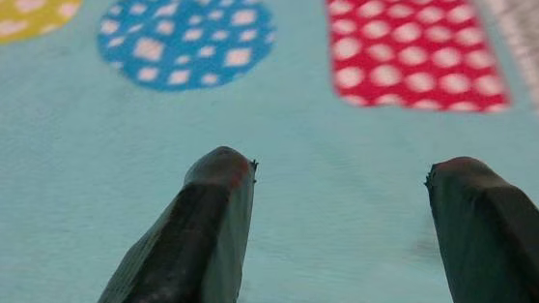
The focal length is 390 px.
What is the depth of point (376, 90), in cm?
28.1
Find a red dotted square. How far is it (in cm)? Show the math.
Location: (407, 50)
Opposite edges: (331, 48), (493, 53)
Span in the image = √((493 - 331)² + (53 - 48)²) = 162 px
Actual span ≈ 13.7 cm
Depth = focal length × actual span / span in the image = 390 × 13.7 / 162 = 33.0 cm
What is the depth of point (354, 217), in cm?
21.4
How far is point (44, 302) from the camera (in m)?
0.174
